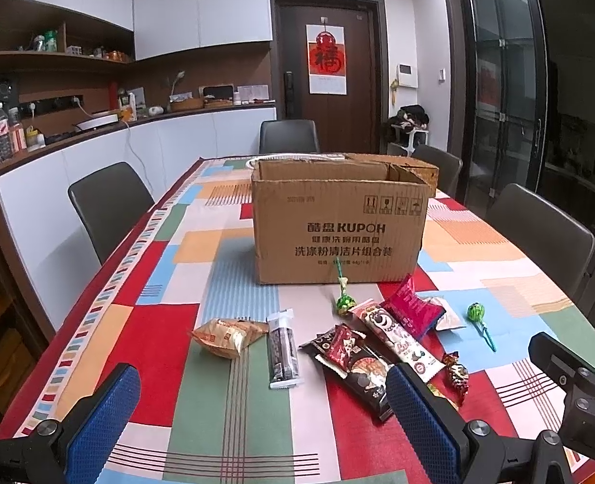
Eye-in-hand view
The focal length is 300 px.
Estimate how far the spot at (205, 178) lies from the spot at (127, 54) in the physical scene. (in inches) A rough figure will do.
70 in
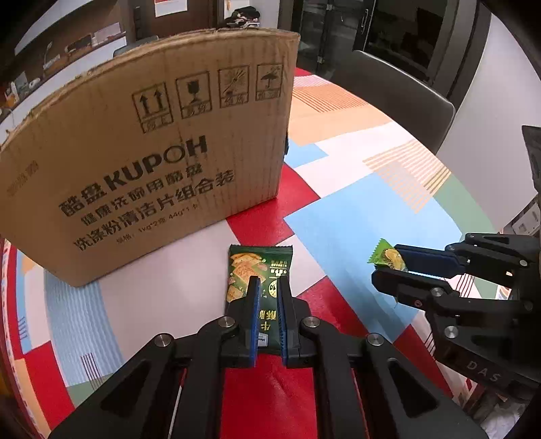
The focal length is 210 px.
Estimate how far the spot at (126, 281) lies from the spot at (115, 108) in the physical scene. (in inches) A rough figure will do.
6 in
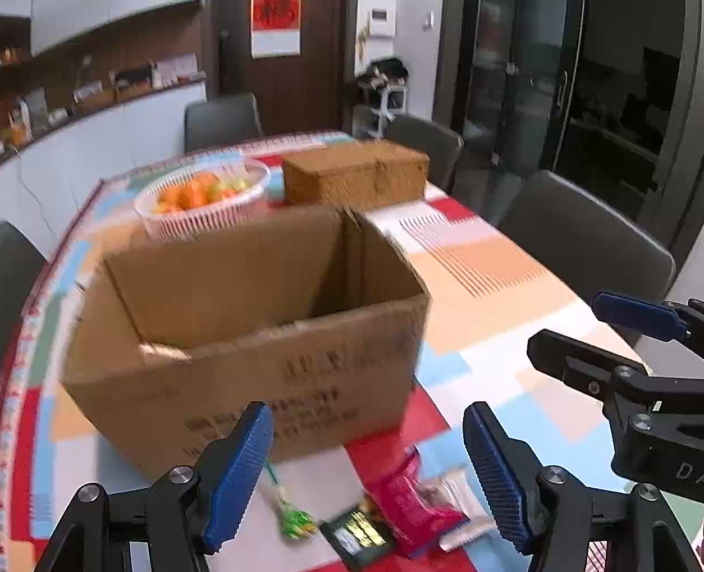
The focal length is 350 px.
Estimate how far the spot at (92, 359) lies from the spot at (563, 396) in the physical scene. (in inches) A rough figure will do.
17 in
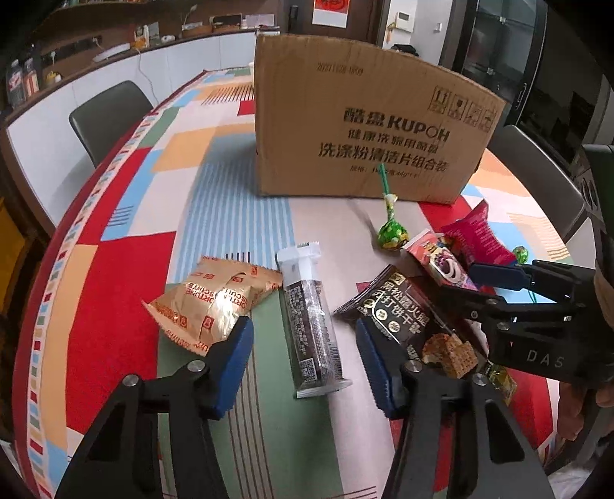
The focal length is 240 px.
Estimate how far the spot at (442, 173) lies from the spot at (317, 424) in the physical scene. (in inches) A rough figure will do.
10 in
